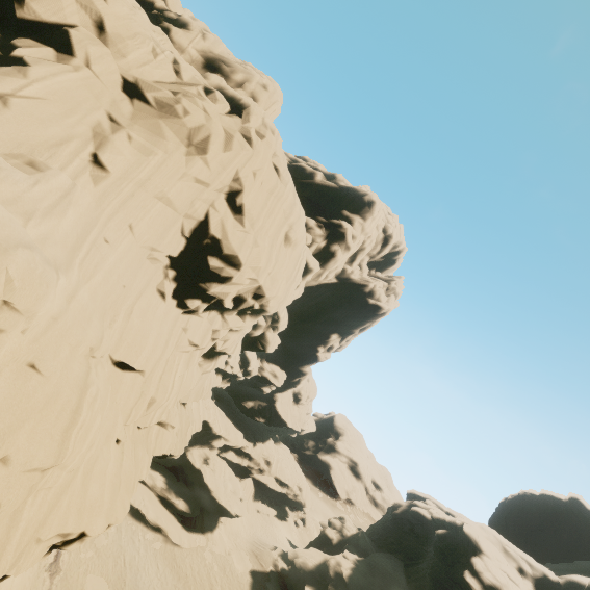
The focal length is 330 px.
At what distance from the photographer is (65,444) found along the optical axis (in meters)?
6.93

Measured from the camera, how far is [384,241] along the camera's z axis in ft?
155

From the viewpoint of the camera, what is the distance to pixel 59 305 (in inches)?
283

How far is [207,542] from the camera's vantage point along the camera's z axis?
34.3 metres

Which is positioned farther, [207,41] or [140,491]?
[140,491]

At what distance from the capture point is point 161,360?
1484 cm

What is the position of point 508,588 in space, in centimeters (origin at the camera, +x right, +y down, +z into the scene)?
(1978, 2728, 3047)

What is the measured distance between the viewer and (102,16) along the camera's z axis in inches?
582

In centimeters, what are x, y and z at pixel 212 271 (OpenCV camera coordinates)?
(-415, -118, 1668)

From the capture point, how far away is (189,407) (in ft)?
94.7

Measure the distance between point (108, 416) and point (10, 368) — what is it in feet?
19.5

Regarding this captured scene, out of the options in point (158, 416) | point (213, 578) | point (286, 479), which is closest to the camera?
point (158, 416)

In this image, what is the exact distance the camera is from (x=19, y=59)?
1100cm

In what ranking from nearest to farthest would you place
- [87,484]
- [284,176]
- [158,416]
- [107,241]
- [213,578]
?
[87,484], [107,241], [158,416], [284,176], [213,578]

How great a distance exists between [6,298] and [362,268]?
44.8 metres

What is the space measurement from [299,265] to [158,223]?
11.6 meters

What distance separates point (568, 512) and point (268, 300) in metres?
59.2

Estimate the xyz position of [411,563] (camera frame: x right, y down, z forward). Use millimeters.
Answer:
(14067, 32515, 39452)

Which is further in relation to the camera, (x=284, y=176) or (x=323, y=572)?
(x=323, y=572)

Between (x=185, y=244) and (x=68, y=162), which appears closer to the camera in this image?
(x=68, y=162)

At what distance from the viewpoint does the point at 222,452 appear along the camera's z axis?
45539 millimetres

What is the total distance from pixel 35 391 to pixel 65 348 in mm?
1569

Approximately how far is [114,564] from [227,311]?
25.2 meters
